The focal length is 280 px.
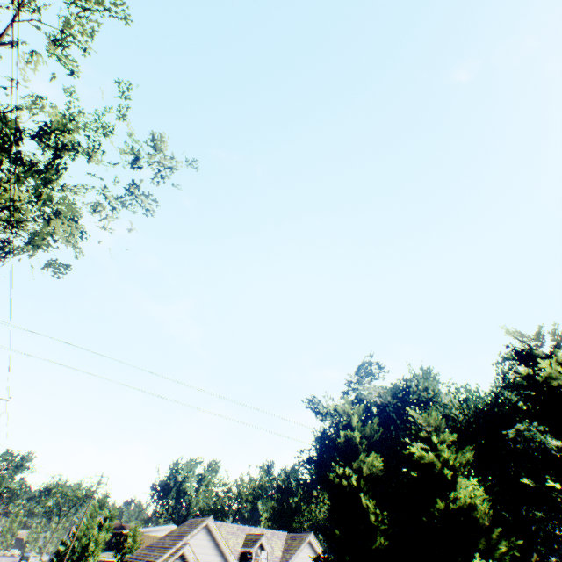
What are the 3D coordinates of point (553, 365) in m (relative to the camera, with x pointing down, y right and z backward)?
(2.31, 7.43, -7.66)

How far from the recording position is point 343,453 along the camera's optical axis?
12812 millimetres

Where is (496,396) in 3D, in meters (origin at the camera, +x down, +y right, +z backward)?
(5.29, 9.88, -12.88)

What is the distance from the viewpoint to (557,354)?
27.5 ft

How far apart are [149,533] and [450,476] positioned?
80637mm

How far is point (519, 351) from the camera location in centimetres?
910

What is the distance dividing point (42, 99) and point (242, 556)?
151ft

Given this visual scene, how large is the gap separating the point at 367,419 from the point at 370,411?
49 centimetres

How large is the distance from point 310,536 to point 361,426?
35803 mm

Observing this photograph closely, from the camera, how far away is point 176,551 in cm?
2848

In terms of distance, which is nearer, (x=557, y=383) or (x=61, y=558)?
(x=557, y=383)

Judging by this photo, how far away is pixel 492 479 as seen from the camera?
41.3 ft

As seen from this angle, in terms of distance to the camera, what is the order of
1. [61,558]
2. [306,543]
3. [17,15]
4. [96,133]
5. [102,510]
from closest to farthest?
[17,15] → [96,133] → [306,543] → [61,558] → [102,510]

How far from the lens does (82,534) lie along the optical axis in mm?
64625

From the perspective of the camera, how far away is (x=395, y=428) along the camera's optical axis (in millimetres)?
14578

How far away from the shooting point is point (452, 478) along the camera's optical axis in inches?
372

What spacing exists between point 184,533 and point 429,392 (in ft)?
108

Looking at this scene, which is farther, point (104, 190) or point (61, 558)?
point (61, 558)

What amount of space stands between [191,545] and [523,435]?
35.3 meters

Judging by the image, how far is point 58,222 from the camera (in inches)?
436

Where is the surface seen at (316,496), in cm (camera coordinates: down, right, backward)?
(5946, 981, -7750)

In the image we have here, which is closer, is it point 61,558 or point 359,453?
point 359,453

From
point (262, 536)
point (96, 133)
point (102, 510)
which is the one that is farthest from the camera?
point (102, 510)
